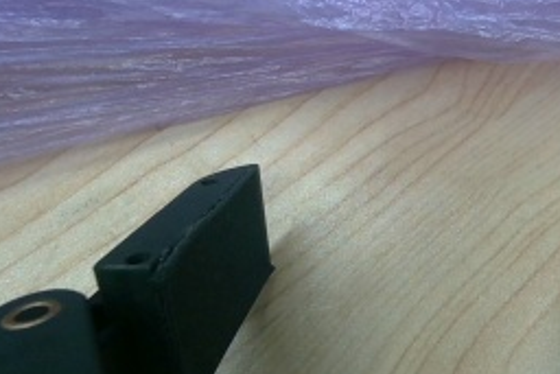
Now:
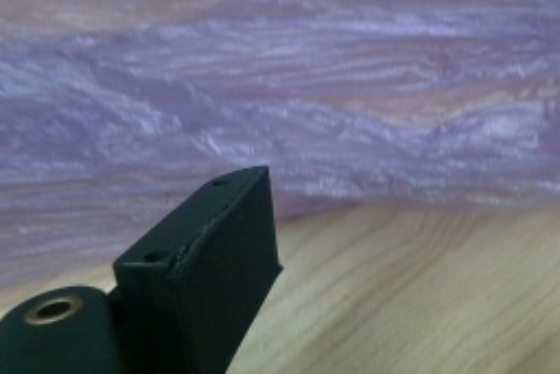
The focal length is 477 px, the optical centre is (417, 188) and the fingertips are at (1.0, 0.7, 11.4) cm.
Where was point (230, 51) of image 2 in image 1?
out of view
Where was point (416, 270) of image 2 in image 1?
[457, 140]
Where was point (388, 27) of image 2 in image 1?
out of view
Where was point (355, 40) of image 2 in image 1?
out of view
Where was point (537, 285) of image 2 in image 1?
out of view
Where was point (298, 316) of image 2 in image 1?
[329, 188]
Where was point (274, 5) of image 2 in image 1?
out of view
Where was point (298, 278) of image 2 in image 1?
[326, 152]
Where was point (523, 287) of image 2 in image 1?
out of view
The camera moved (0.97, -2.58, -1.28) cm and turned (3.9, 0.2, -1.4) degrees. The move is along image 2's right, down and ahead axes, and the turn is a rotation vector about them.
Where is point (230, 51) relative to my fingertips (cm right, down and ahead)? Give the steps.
Same point in image 1: out of view, so can't triangulate
Depth by eye ~ 14.3 cm
Right of the camera = (x - centre x) * depth / focal length = (230 - 417) * 14.3 / 477 = -5.6 cm
Down from the camera = (y - centre y) * depth / focal length = (51 - 188) * 14.3 / 477 = -4.1 cm
From the fingertips = (right, down, depth) - fingertips = (-5.6, -4.1, 14.3) - (1.0, 0.7, 11.4) = (-6.6, -4.8, 2.9) cm
Would the fingertips close on that exact spot? no
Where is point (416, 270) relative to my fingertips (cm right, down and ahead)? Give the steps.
Same point in image 1: (457, 140)
Lens distortion: small
Without the rotation = (457, 140) rotated by (-3.9, -0.2, 1.4) degrees = (456, 174)
Shift in y = 174 - 270 = -96 px
Pixels from centre = 174 - 188 = -14 px
Depth = (focal length * move down - pixels from centre * move ahead) / shift = (477 * (-2.58) - (-14) * (-1.28)) / (-96) = (-1230.66 - 17.92) / (-96) = -1248.58 / (-96) = 13.0 cm
Right of the camera = (x - centre x) * depth / focal length = (416 - 417) * 13.0 / 477 = 0.0 cm
Down from the camera = (y - centre y) * depth / focal length = (270 - 188) * 13.0 / 477 = 2.2 cm
From the fingertips = (right, down, depth) - fingertips = (0.0, 2.2, 13.0) - (1.0, 0.7, 11.4) = (-1.0, 1.5, 1.6) cm
Would the fingertips close on that exact spot? no
